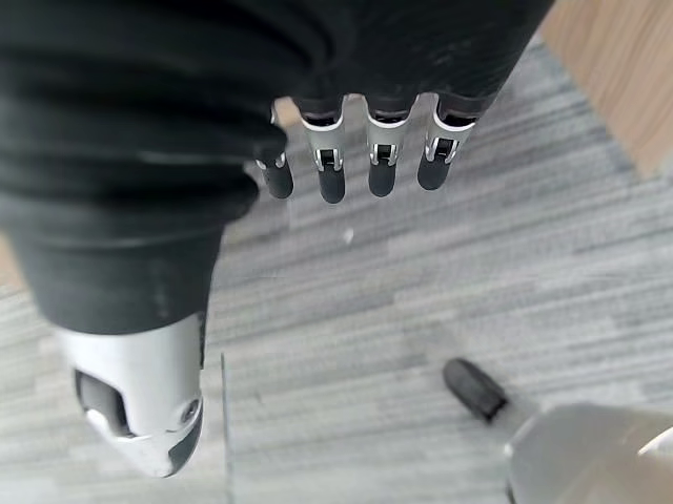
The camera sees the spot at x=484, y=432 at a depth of 57.5 centimeters.
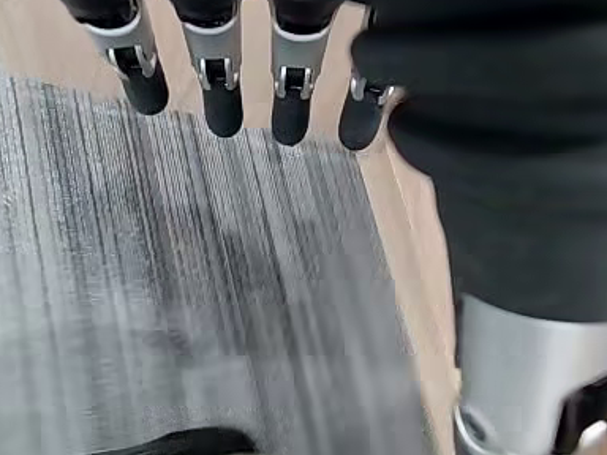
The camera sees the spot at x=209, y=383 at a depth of 50.4 centimeters.
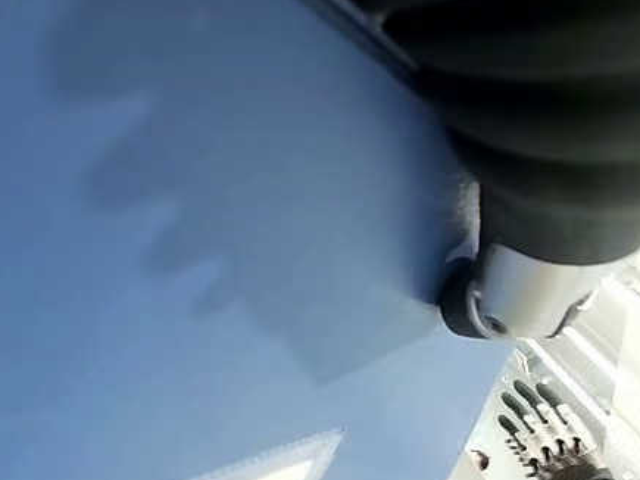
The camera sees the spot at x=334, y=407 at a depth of 10.3 centimeters.
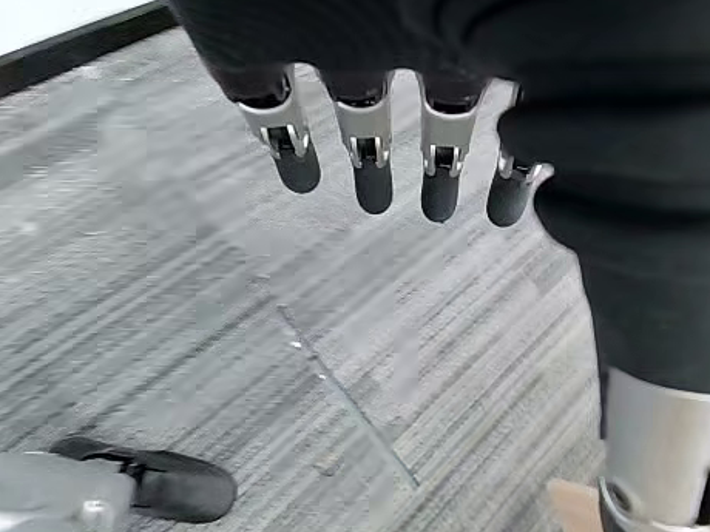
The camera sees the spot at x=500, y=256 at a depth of 74.7 centimeters.
